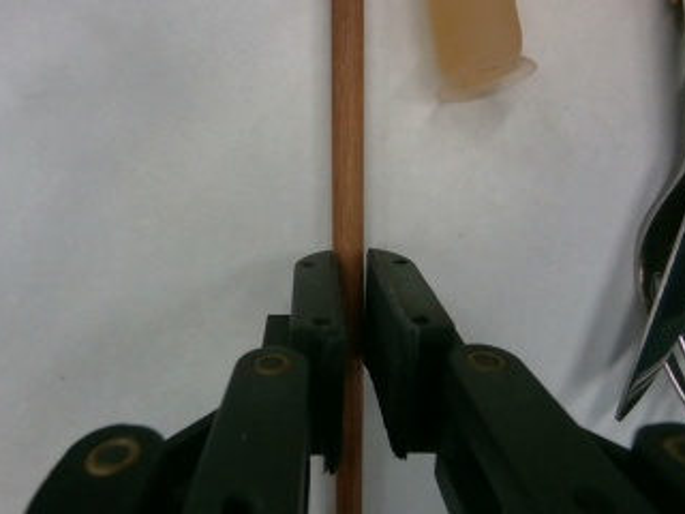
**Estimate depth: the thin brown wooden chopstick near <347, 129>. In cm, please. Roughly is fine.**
I'd say 11 centimetres.

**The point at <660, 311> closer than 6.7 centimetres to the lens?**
Nope.

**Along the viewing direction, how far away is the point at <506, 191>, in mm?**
116 millimetres, roughly.

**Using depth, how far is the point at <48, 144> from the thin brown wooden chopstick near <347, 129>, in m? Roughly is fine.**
roughly 0.07 metres

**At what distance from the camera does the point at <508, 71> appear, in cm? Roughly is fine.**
11 centimetres, roughly.

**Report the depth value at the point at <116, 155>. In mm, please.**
I'd say 105 millimetres.

